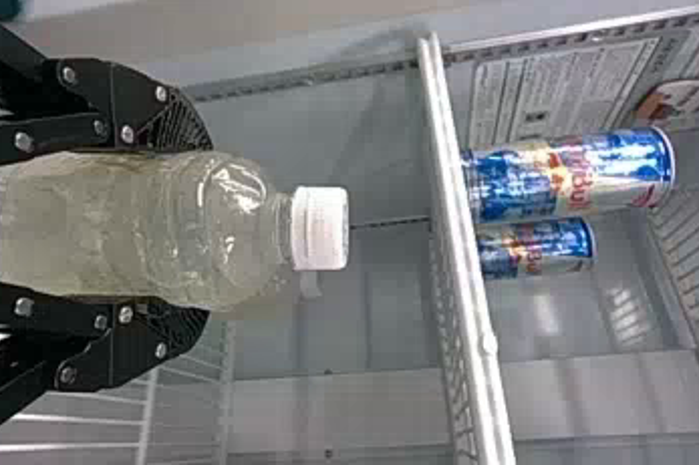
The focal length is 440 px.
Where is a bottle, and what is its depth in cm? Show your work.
Location: (174, 228)
Edge pixels: (169, 156), (169, 300)
Apparent span = 300 - 156 = 144 px
True span ~ 4.9 cm
Depth = focal length * true span / apparent span = 440 * 4.9 / 144 = 15.0 cm
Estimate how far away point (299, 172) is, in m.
0.485
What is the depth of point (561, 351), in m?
0.531
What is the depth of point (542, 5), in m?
0.308
